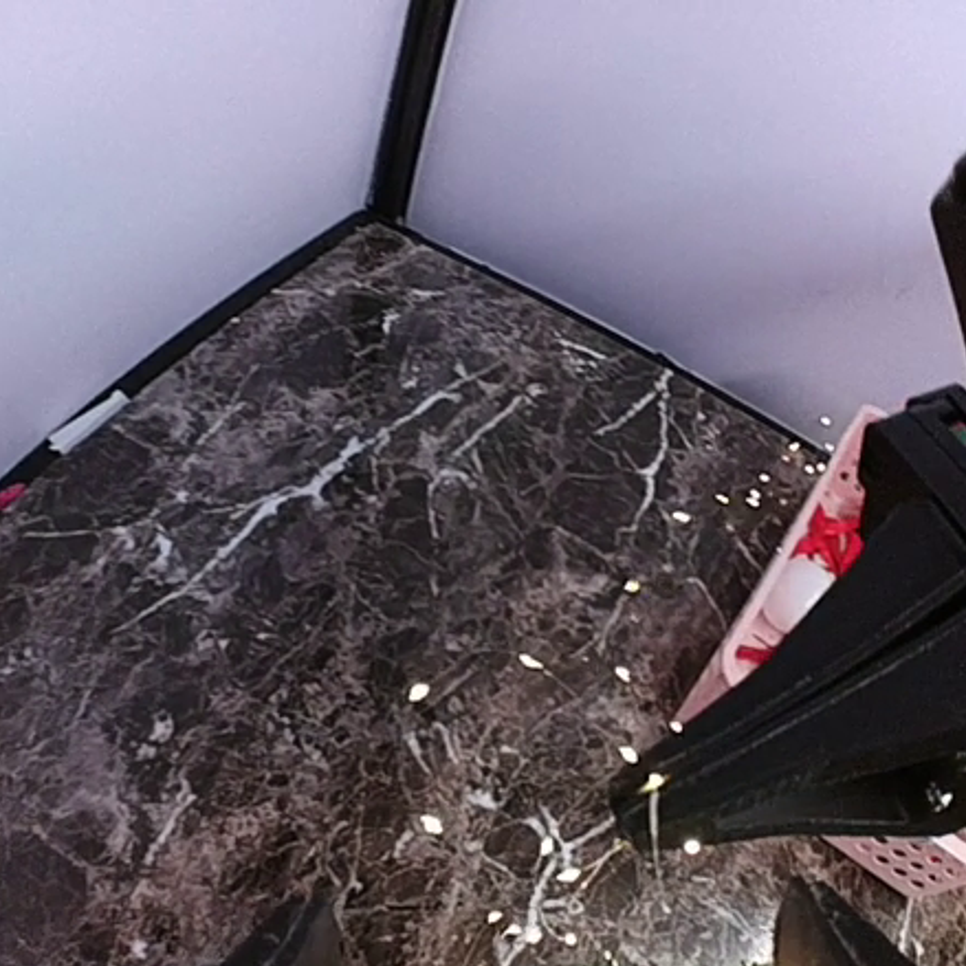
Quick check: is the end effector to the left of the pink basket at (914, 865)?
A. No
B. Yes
B
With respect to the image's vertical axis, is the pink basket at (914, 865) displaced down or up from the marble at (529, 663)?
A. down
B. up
A
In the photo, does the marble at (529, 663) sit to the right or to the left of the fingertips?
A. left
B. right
A
